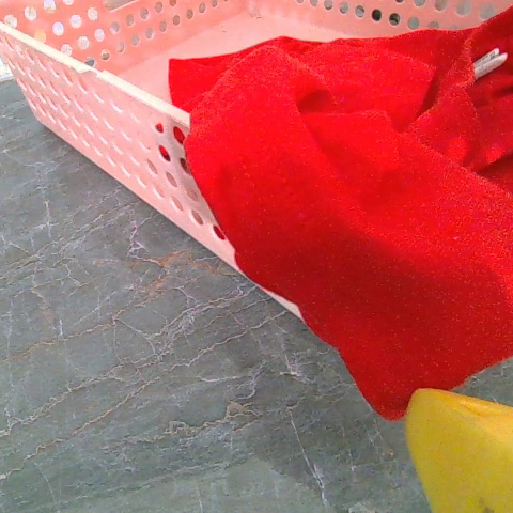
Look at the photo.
Turning the camera which way, left or right, would succeed in moving the crumpled red t-shirt at (x=362, y=192) toward the centre of the frame? Return JSON. -> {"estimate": "right"}
To blur out the part of the pink basket at (x=95, y=96) for privacy, which half of the image should I blur, left or right? Return JSON. -> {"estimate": "left"}
